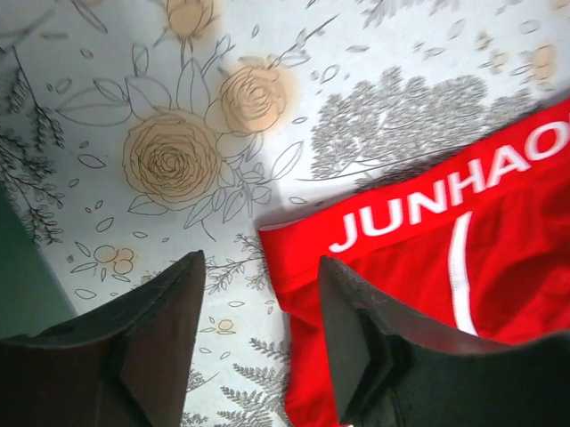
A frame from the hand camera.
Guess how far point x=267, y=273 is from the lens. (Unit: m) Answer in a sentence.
From the lens, point x=267, y=273 is about 0.193 meters away.
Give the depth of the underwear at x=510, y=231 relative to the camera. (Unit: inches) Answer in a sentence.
The range from the camera to the underwear at x=510, y=231 is 8.7 inches.
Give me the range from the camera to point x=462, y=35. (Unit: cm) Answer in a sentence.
The range from the camera to point x=462, y=35 is 17.0 centimeters.
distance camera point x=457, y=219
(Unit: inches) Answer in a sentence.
In this image, the depth of point x=457, y=219 is roughly 8.2 inches.
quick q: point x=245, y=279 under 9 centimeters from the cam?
No
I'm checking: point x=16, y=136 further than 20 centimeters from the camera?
No
